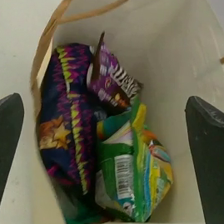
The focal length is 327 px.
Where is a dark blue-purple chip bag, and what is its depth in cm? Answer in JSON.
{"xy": [65, 112], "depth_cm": 31.6}
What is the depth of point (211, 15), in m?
0.304
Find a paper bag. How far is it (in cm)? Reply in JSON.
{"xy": [185, 41], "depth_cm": 34.0}
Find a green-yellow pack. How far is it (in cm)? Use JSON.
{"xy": [136, 169], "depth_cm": 27.5}
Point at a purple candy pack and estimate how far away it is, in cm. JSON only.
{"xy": [114, 76], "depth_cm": 35.6}
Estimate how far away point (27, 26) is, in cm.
53.9
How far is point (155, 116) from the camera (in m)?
0.391
